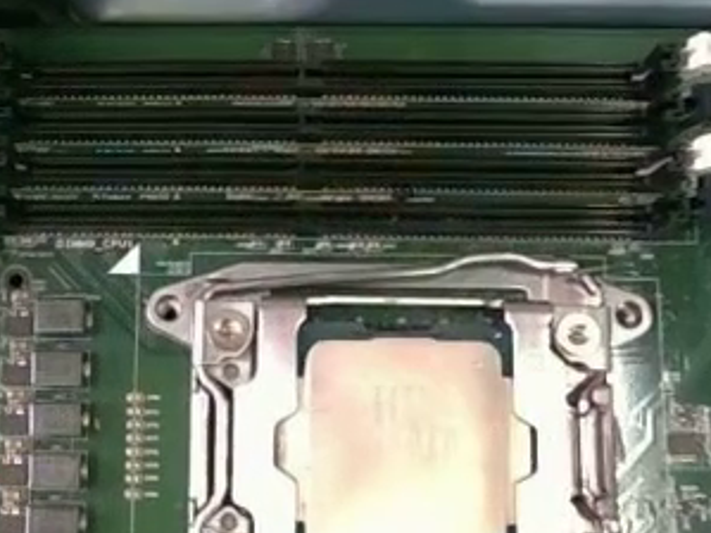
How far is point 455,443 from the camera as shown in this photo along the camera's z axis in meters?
0.18

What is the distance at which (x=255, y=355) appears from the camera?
0.612 ft

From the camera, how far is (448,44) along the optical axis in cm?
21.0

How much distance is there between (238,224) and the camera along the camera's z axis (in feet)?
0.64

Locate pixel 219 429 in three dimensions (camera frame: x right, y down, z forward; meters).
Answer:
(-0.027, 0.032, 0.183)

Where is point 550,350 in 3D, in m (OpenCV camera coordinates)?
(0.038, 0.017, 0.194)

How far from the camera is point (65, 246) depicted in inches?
7.54

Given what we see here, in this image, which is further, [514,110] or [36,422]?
[514,110]

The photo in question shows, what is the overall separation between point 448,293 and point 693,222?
5.4 centimetres

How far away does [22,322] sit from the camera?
186mm

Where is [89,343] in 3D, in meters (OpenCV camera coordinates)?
(-0.054, 0.016, 0.187)

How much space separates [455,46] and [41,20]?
8.9cm

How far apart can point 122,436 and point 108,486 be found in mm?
10

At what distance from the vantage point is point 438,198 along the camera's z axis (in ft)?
0.67

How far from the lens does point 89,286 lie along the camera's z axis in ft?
0.62

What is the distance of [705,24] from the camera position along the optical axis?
8.62 inches

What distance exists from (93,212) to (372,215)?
0.188ft

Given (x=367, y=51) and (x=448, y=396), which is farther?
(x=367, y=51)

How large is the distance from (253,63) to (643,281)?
0.09 metres

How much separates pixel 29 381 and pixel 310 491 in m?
0.06
